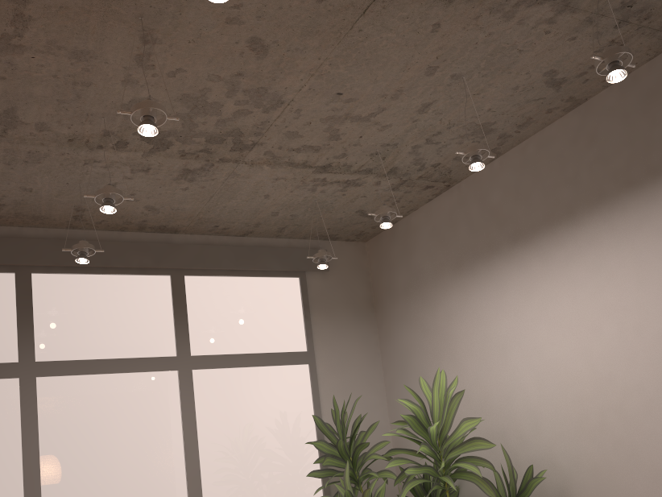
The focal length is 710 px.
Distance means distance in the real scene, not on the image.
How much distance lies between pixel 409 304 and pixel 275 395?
1.22 m

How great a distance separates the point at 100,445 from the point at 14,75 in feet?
8.07

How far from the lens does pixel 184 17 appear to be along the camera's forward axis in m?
2.87

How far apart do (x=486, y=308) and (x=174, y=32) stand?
2620 mm

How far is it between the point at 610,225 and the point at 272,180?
1997mm

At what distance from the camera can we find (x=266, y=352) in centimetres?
526

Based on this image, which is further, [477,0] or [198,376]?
[198,376]

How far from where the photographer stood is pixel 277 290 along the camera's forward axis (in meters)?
5.46

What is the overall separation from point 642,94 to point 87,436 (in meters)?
3.80

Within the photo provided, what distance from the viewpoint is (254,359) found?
17.0ft

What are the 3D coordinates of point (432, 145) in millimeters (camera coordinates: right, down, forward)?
(599, -598, 4272)

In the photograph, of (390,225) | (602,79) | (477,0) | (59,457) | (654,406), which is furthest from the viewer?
(59,457)

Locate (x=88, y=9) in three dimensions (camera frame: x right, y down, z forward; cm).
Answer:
(-89, -88, 276)

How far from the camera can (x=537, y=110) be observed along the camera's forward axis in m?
4.00

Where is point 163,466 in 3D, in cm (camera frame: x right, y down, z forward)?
(-113, 147, 466)

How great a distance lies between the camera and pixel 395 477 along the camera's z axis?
183 inches

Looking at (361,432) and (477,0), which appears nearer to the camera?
(477,0)

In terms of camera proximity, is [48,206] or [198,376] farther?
[198,376]

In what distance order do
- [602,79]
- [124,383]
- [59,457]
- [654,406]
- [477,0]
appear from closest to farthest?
1. [477,0]
2. [654,406]
3. [602,79]
4. [59,457]
5. [124,383]

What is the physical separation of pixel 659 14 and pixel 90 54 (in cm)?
243

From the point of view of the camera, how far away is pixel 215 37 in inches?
119

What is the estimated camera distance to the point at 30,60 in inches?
119

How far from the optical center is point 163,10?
2.81 metres
